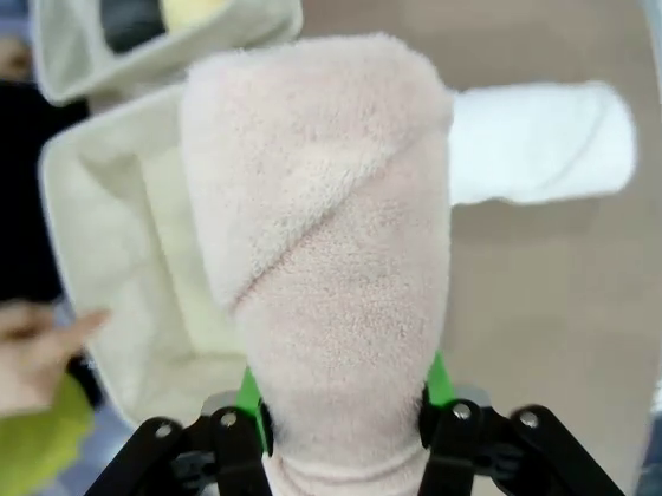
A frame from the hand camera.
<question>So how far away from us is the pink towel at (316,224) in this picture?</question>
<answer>approx. 9.1 cm</answer>
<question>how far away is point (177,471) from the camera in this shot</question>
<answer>approx. 9.1 cm</answer>
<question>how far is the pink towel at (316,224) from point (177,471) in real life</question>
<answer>approx. 6.9 cm</answer>
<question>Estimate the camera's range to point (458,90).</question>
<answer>approx. 32.4 cm</answer>
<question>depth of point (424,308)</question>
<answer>approx. 10.5 cm</answer>
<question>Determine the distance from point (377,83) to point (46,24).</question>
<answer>approx. 39.9 cm</answer>
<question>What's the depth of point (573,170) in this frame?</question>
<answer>approx. 25.9 cm</answer>
